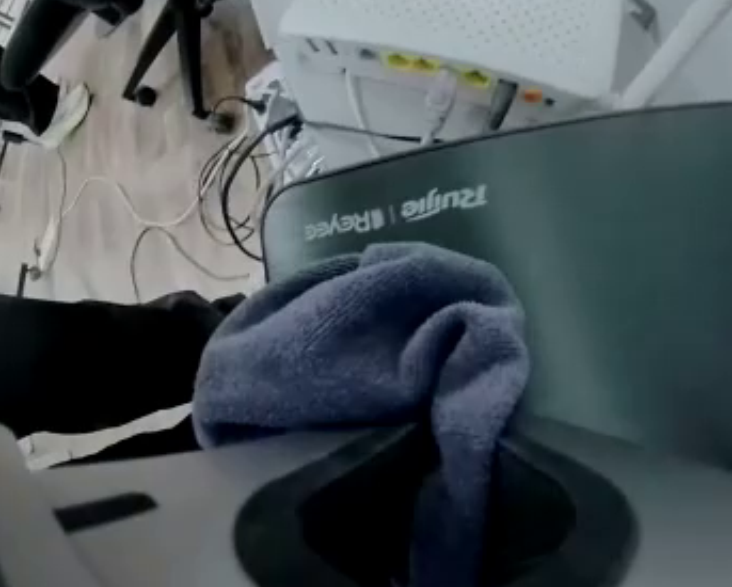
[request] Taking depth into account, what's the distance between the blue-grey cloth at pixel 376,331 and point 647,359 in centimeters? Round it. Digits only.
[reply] 9
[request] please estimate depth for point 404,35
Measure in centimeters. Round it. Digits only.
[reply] 12
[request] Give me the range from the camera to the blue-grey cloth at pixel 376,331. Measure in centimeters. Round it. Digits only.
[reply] 10
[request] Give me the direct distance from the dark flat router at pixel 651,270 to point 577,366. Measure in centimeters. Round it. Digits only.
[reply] 4
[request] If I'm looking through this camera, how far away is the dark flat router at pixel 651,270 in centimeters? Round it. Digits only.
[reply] 8
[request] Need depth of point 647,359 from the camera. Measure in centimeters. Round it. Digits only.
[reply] 9
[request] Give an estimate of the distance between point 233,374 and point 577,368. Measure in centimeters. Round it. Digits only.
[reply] 11
